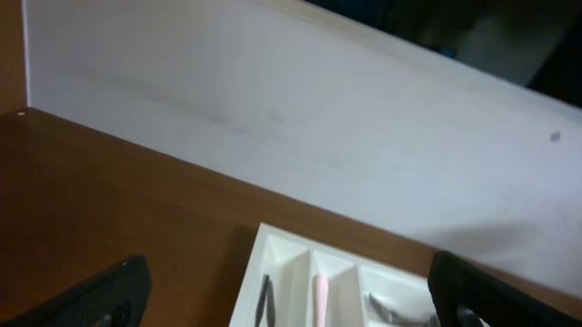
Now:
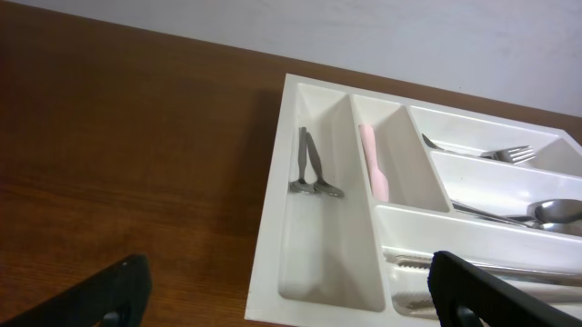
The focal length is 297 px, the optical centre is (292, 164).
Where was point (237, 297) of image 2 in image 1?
out of view
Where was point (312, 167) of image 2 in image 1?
[266, 321]
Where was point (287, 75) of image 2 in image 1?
[261, 225]
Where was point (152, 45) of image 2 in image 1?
[154, 167]
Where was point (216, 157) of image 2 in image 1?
[184, 302]
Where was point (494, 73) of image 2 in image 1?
[442, 230]
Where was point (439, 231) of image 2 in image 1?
out of view
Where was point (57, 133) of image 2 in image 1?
[51, 263]
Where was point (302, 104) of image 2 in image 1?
[269, 252]
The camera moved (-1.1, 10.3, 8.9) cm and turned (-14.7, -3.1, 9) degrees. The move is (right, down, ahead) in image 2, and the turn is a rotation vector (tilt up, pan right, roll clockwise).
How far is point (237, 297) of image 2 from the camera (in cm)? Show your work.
Match in image 1: out of view, so can't triangulate
Depth ≈ 22.8 cm
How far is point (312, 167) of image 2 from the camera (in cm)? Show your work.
Match in image 1: (266, 321)
Lens distortion: small
Without the rotation = (266, 321) rotated by (14.7, 3.1, -9) degrees = (301, 234)
Parallax in y = 234 - 167 = 67 px
Pixels from centre = 234 - 164 = 70 px
Depth = (focal length · move down - pixels from centre · move ahead) / parallax = (297 · 10.3 - 70 · 8.9) / 67 = (3059.1 - 623) / 67 = 2436.1 / 67 = 36.4 cm
